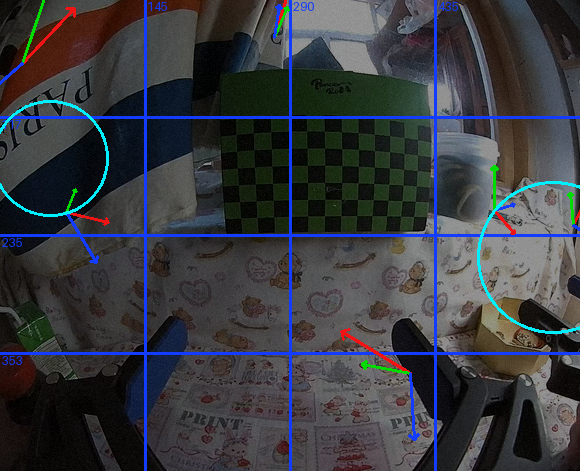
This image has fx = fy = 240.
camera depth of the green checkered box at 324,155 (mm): 175
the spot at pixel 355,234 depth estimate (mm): 214
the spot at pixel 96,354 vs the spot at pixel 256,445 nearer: spot at pixel 256,445
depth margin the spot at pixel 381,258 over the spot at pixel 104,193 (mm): 71
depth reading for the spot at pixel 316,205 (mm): 187
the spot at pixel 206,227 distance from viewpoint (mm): 217
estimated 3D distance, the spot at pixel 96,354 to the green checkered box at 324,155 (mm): 366
